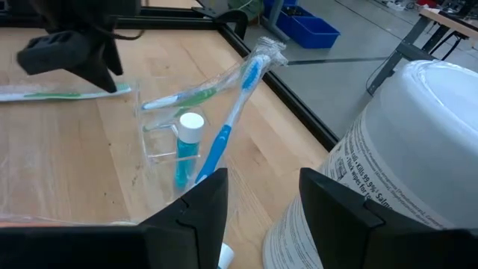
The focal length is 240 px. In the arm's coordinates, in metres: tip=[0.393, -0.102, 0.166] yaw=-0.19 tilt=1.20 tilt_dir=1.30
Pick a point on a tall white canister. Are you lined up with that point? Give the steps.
Tall white canister: pixel (402, 159)
Going straight down, the gripper lands: below the image
Error right in the image ≈ 0.052 m
Error up in the image ≈ -0.002 m
Image right, in the arm's axes = (cos(yaw), sin(yaw)) = (cos(-0.19), sin(-0.19)) = (0.982, -0.189)
Image up, in the arm's axes = (-sin(yaw), cos(yaw)) = (0.189, 0.982)
Move = error right * image right + error up * image up = 0.052 * (0.982, -0.189) + (-0.002) * (0.189, 0.982) = (0.051, -0.012) m
Goal = tip + move = (0.393, -0.102) + (0.051, -0.012) = (0.444, -0.114) m
Distance to move = sqrt(0.051^2 + (-0.012)^2) = 0.052 m
Lined up (within 0.02 m)? 0.052 >= 0.02, so no
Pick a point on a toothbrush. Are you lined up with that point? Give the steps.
Toothbrush: pixel (7, 97)
Going straight down, the gripper lands: below the image
Error right in the image ≈ -0.281 m
Error up in the image ≈ 0.185 m
Image right, in the arm's axes = (cos(yaw), sin(yaw)) = (cos(-0.19), sin(-0.19)) = (0.982, -0.189)
Image up, in the arm's axes = (-sin(yaw), cos(yaw)) = (0.189, 0.982)
Move = error right * image right + error up * image up = -0.281 * (0.982, -0.189) + 0.185 * (0.189, 0.982) = (-0.241, 0.235) m
Goal = tip + move = (0.393, -0.102) + (-0.241, 0.235) = (0.152, 0.133) m
Distance to move = sqrt((-0.241)^2 + 0.235^2) = 0.337 m
Lined up (within 0.02 m)? 0.337 >= 0.02, so no
